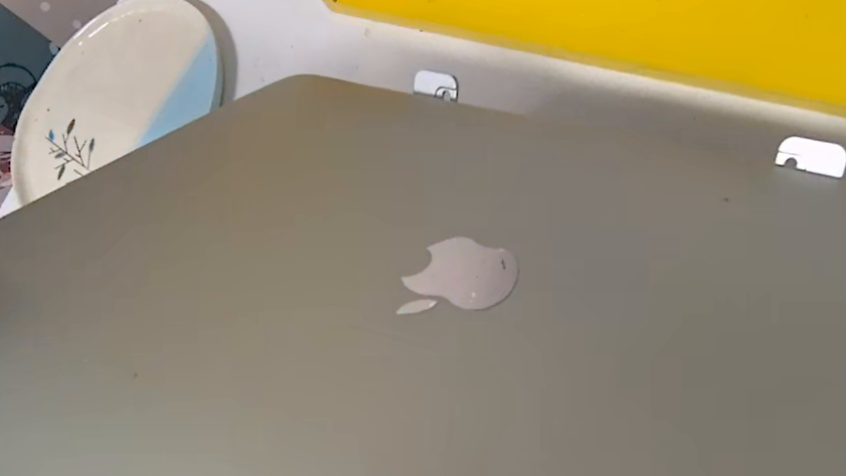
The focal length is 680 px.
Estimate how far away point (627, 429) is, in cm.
14.9
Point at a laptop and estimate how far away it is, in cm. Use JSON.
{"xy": [774, 435], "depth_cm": 14.7}
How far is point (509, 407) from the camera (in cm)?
15.5
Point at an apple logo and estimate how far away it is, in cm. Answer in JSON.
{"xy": [472, 272], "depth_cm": 19.4}
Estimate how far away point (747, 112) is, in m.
0.381
